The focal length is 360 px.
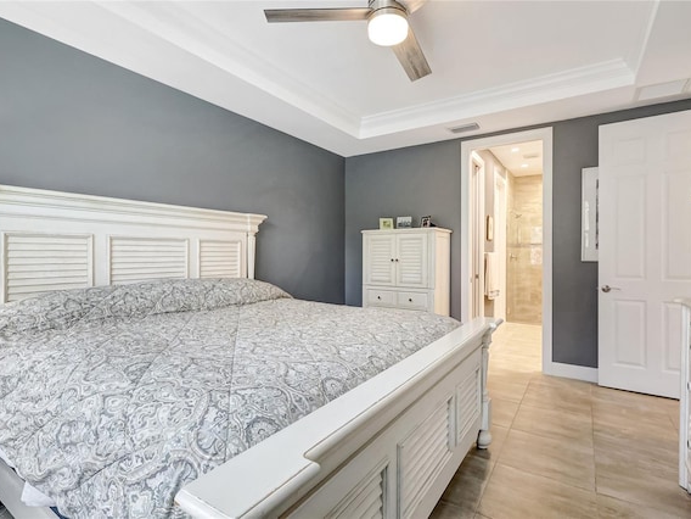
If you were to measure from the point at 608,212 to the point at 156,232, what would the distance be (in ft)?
11.6

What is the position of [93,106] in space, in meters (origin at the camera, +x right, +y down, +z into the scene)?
(-1.61, -0.97, 2.32)

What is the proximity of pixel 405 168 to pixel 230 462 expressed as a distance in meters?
3.85

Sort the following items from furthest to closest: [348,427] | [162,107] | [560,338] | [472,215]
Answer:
[472,215], [560,338], [162,107], [348,427]

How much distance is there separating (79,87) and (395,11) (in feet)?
6.49

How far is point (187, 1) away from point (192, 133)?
1.00m

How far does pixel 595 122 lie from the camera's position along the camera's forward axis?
3054mm

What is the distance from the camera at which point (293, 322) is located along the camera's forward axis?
1771 mm

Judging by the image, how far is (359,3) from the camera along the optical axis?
2.01 metres

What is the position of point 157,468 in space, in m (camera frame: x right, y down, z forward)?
(-0.37, 0.41, 0.71)

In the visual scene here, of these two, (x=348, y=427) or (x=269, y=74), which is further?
(x=269, y=74)

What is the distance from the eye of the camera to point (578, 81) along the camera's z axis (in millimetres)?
2695

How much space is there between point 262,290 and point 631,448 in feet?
8.17

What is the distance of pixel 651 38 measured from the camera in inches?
78.5

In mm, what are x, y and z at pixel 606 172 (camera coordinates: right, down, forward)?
(2178, -726, 2895)

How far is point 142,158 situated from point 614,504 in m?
3.34

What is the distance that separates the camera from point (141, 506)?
68cm

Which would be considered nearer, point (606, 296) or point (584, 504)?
point (584, 504)

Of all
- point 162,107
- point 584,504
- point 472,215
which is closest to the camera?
point 584,504

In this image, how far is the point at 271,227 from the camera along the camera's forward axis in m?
3.55

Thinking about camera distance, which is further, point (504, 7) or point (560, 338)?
point (560, 338)

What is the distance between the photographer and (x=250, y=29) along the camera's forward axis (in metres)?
2.25

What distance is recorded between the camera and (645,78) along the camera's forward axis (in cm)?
242
